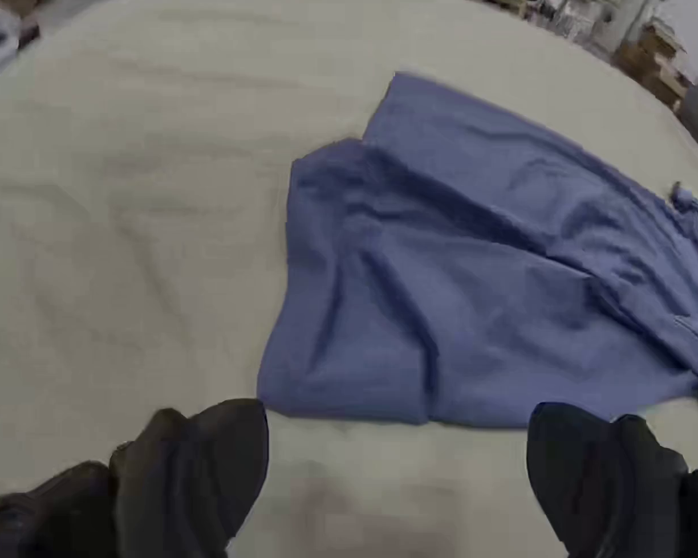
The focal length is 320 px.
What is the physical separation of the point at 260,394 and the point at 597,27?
7129mm

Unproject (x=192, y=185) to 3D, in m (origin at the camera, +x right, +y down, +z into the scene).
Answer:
(-0.114, -0.065, 0.212)

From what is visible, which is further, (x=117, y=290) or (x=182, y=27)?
(x=182, y=27)

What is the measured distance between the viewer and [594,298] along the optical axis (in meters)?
0.194

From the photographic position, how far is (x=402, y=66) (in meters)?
0.337

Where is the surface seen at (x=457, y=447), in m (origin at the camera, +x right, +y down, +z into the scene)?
(0.054, 0.091, 0.151)

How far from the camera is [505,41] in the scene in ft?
1.619

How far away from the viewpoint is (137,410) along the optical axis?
142mm

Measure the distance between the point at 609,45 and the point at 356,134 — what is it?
6.918 m

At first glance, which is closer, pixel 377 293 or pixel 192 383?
pixel 192 383

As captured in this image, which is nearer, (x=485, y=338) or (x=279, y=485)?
(x=279, y=485)

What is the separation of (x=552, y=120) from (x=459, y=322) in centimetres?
34.8

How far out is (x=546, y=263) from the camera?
199mm

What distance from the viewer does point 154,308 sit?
6.66 inches

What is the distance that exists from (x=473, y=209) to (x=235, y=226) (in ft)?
0.537

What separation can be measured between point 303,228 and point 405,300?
0.077m

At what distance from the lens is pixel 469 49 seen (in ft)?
1.359

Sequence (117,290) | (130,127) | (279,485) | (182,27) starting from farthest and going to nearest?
(182,27) → (130,127) → (117,290) → (279,485)

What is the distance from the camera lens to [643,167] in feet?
1.108

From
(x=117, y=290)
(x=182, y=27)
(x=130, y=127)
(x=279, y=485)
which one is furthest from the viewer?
(x=182, y=27)

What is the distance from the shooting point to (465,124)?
287mm

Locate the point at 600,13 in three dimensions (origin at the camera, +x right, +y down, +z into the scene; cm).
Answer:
(222.6, -248.2, 165.2)

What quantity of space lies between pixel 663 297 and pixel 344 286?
0.993ft
